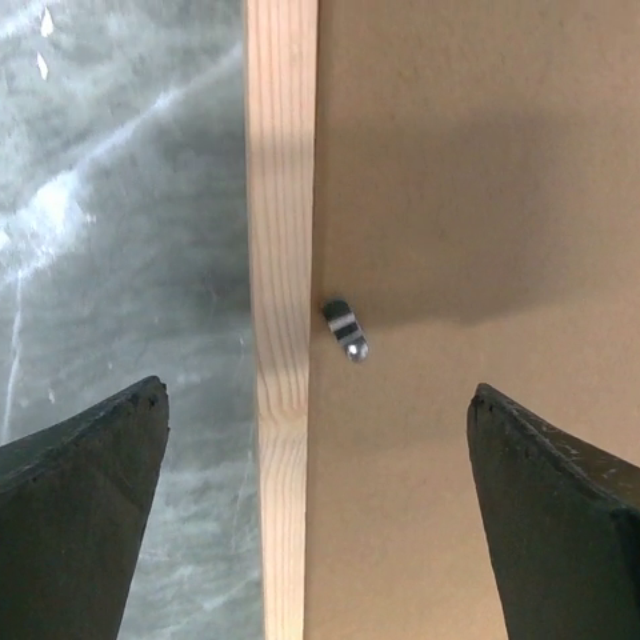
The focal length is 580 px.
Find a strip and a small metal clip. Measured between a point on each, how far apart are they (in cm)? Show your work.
Strip: pixel (282, 200), depth ≈ 14.4 cm
Small metal clip: pixel (346, 328), depth ≈ 16.4 cm
Offset across the image ≈ 3.6 cm
Depth offset = 16.4 − 14.4 = 2.0 cm
Distance = √(offset across the image² + depth offset²) = √(3.6² + 2.0²) = 4.1 cm
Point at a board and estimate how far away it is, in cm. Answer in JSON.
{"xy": [604, 200], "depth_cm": 16.3}
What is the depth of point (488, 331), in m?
0.18
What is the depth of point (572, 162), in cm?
15.6
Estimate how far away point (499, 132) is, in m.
0.15
